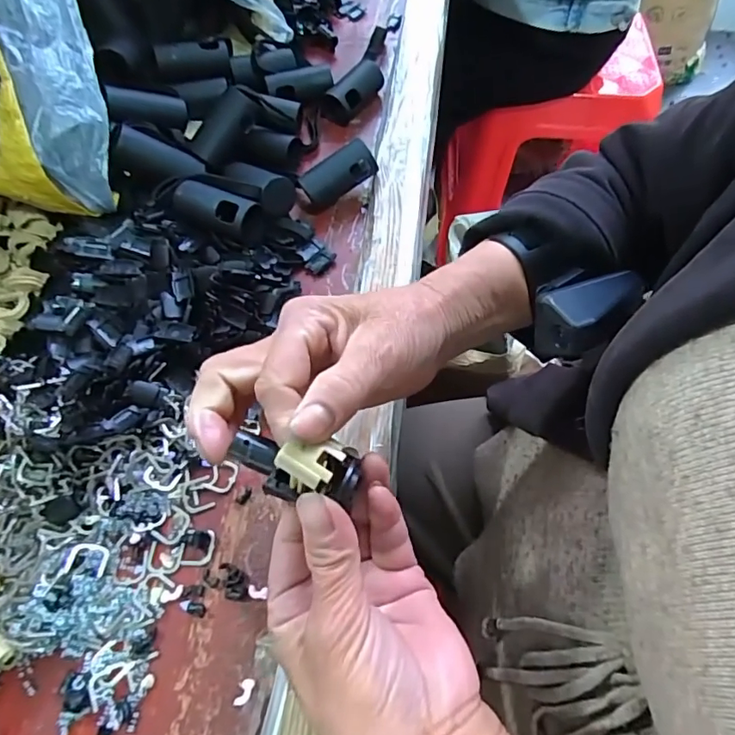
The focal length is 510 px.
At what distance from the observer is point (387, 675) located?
0.607ft

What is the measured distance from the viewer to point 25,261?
39.2cm

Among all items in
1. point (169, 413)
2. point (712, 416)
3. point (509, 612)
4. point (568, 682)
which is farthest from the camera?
point (169, 413)

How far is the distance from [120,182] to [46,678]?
0.321m

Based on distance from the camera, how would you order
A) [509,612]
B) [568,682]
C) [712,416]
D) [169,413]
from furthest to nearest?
[169,413], [509,612], [568,682], [712,416]

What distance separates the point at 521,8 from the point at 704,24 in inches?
45.69

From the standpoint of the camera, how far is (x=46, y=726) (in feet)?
0.932

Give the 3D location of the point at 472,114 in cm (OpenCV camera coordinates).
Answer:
(17.6, -42.0, 79.4)

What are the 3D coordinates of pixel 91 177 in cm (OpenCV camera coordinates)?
(-18.6, -13.1, 35.9)

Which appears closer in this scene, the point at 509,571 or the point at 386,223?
the point at 509,571

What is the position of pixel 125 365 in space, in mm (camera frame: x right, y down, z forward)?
(-148, -4, 337)

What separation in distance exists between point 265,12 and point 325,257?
27.2 centimetres

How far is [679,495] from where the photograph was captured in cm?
14.5

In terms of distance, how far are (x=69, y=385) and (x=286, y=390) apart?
0.199 m

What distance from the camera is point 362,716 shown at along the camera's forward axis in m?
0.180

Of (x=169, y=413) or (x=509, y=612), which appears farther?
(x=169, y=413)

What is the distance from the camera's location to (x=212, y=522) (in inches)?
12.61

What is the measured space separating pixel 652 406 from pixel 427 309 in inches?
4.07

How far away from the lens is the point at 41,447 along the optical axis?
31.8 cm

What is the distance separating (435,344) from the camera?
227 millimetres

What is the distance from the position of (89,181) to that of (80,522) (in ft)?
0.723

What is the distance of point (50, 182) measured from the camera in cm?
35.2

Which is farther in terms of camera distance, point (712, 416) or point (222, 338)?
point (222, 338)
